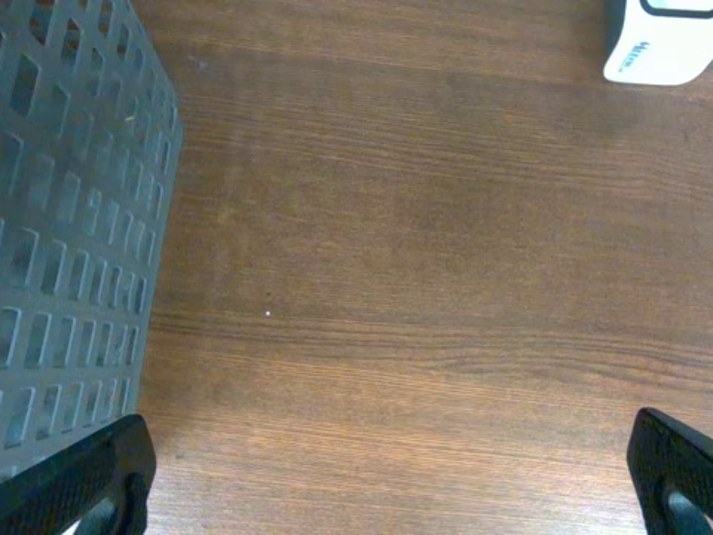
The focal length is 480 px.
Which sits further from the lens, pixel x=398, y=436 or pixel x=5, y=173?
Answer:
That's pixel x=398, y=436.
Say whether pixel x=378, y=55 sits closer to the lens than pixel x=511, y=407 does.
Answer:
no
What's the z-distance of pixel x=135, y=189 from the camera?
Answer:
About 35.9 centimetres from the camera.
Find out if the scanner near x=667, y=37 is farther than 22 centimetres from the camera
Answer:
yes
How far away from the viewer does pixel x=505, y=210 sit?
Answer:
Around 42.2 centimetres.
